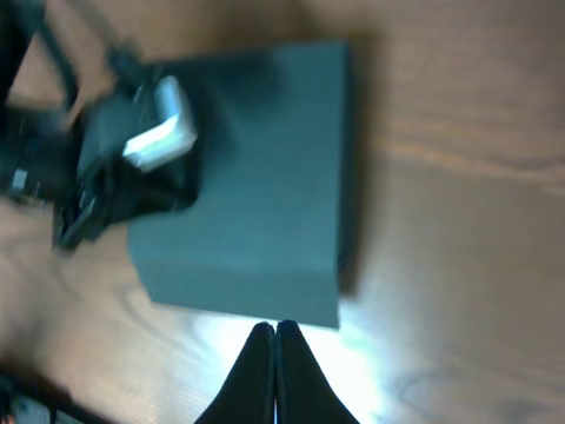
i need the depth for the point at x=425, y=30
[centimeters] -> Estimated at 36.0 cm.
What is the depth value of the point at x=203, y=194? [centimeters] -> I'd say 33.6 cm.
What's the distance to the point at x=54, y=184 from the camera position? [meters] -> Depth: 0.236 m.
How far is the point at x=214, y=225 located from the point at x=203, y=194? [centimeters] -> Roughly 2.9 cm.
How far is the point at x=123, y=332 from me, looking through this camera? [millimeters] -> Close to 466 mm.
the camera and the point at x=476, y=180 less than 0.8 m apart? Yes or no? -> yes
